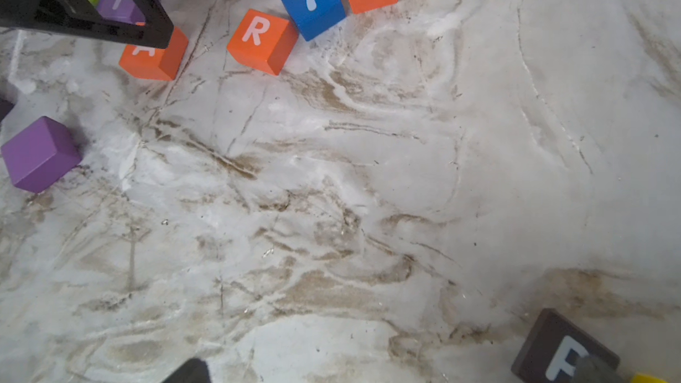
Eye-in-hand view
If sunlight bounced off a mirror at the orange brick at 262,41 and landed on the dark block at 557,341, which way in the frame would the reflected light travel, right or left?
Right.
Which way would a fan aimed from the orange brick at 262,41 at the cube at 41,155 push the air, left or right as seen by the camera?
Left.
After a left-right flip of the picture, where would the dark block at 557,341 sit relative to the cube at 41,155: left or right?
Left.
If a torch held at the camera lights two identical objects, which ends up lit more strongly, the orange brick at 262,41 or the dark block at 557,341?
The dark block.
